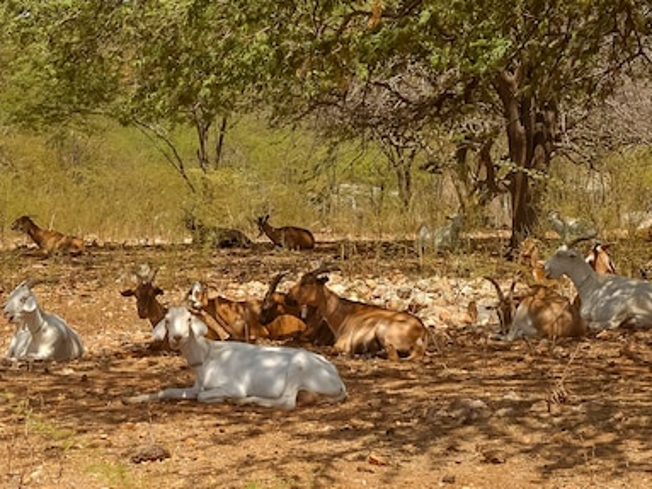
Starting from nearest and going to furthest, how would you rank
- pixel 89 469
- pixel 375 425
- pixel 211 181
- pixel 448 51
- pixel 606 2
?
1. pixel 89 469
2. pixel 375 425
3. pixel 606 2
4. pixel 448 51
5. pixel 211 181

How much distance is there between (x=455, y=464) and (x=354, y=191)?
1775 centimetres

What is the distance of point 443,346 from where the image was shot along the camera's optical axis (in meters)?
9.98

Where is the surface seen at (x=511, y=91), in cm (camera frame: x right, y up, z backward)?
(249, 206, -1664)

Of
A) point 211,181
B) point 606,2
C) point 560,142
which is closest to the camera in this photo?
point 606,2

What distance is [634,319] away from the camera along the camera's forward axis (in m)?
10.6

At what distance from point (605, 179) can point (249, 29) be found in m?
7.17

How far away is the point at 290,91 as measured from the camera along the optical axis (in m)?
16.7

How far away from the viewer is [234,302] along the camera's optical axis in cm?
1063

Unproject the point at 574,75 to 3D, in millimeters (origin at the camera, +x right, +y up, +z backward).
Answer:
(2396, 1627, -11988)

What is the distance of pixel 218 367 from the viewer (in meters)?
7.87

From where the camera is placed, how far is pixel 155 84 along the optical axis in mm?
14966

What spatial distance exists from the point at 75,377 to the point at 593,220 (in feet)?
27.8

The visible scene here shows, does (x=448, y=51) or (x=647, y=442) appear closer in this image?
(x=647, y=442)

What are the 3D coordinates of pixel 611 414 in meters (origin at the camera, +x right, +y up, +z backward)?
(1.56, -0.93, -6.87)

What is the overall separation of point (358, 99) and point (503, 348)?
380 inches

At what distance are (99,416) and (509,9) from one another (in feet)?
16.2

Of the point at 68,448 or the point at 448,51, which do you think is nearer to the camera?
the point at 68,448

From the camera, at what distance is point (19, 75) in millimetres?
21785

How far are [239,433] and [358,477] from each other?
1.20 m

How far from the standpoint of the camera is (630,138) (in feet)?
62.7

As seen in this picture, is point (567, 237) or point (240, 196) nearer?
point (567, 237)

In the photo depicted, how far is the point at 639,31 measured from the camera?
1016cm
